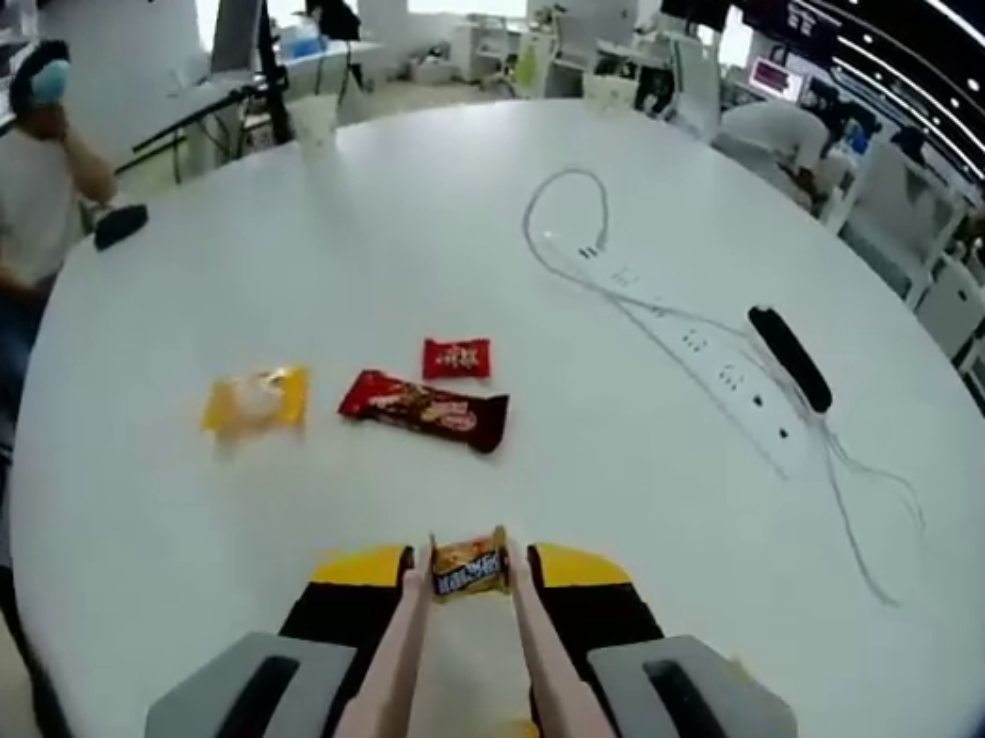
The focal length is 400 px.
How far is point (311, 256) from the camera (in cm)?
33.1
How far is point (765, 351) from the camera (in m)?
0.283
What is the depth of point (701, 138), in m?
1.261
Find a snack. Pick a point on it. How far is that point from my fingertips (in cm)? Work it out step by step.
Where the fingertips would meet: at (504, 524), depth ≈ 12.8 cm
Snack: at (454, 417), depth ≈ 22.2 cm
Forward = object depth − fingertip depth = 22.2 − 12.8 = 9.4 cm
Right of the fingertips ≈ -2.1 cm
Down from the fingertips ≈ -2.4 cm
Distance = √(forward² + right² + down²) = √(9.4² + (-2.1)² + (-2.4)²) = 9.9 cm
